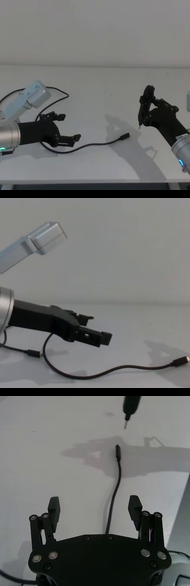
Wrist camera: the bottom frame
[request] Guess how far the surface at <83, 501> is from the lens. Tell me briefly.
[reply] That's 32.1 centimeters.
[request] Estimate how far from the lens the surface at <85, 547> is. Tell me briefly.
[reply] Close to 11.2 centimeters.
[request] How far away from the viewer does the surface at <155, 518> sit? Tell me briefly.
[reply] I'd say 15.0 centimeters.
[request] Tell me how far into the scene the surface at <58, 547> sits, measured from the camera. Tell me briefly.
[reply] I'd say 11.1 centimeters.
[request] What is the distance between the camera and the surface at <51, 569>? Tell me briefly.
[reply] 9.7 centimeters, roughly.
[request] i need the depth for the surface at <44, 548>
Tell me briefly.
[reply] The depth is 11.1 centimeters.
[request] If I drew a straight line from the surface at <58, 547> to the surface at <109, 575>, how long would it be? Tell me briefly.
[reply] About 4.1 centimeters, straight-line.
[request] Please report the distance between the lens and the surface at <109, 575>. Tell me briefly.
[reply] Maybe 9.5 centimeters.
